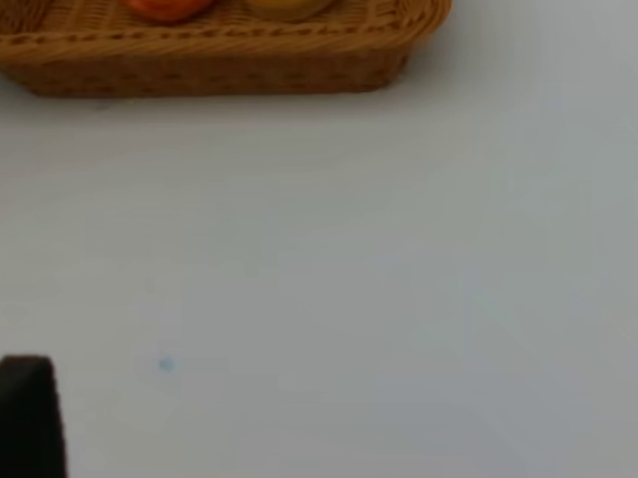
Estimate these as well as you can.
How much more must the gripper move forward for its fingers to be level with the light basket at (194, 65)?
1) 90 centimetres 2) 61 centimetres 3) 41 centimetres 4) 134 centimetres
3
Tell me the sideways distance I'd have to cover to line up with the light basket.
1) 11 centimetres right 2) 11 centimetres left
2
